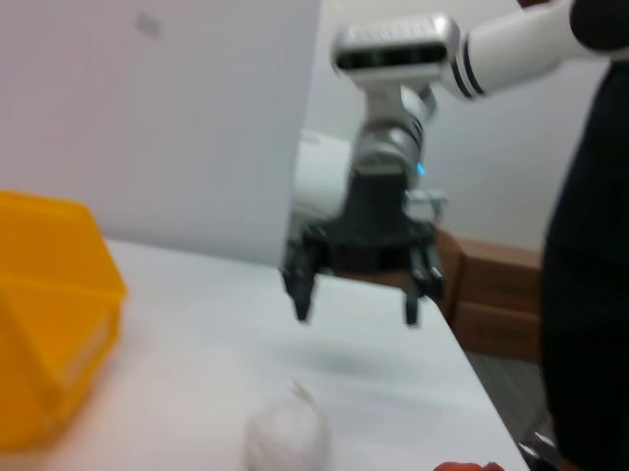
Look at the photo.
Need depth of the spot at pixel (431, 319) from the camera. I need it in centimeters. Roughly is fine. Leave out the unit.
70
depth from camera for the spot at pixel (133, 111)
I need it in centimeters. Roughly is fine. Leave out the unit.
77
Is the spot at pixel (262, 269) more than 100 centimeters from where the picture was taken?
No
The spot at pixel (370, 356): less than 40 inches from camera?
Yes
